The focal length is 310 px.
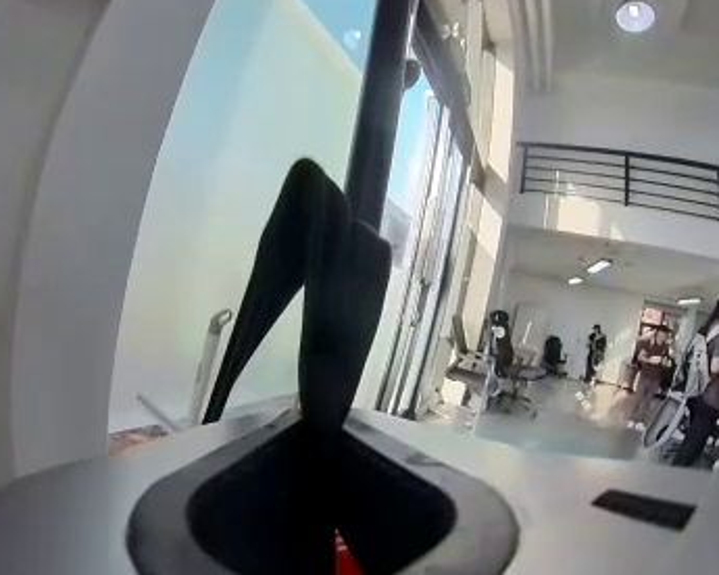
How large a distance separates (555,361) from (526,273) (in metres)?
1.63

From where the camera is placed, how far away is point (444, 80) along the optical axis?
1770 millimetres

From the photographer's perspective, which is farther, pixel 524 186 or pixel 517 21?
pixel 524 186

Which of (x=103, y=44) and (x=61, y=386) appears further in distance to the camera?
(x=61, y=386)

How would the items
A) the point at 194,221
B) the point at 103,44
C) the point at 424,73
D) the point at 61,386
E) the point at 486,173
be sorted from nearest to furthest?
the point at 103,44, the point at 61,386, the point at 194,221, the point at 424,73, the point at 486,173

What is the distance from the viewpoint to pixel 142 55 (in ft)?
0.60

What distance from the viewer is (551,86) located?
13.051 feet

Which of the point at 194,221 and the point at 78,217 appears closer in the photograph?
the point at 78,217

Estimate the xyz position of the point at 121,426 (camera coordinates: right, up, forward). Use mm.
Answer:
(-535, -339, 581)

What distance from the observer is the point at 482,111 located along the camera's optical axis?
10.719 feet

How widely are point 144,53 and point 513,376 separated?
4.17 meters

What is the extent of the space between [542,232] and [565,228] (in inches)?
12.42

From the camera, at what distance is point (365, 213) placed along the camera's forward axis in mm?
156

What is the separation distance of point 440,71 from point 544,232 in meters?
3.23

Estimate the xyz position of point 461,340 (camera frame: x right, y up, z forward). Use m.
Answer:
(1.052, -0.551, 3.233)

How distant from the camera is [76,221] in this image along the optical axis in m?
0.18

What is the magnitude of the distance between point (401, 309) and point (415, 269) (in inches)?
10.05

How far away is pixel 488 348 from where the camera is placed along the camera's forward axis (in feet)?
11.66

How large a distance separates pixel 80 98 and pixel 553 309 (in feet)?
20.67

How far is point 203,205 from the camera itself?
655 millimetres

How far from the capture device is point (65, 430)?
19.6cm

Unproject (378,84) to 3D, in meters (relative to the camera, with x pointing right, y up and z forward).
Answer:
(0.013, 0.110, 0.153)

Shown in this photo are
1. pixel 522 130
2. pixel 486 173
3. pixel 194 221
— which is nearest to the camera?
pixel 194 221
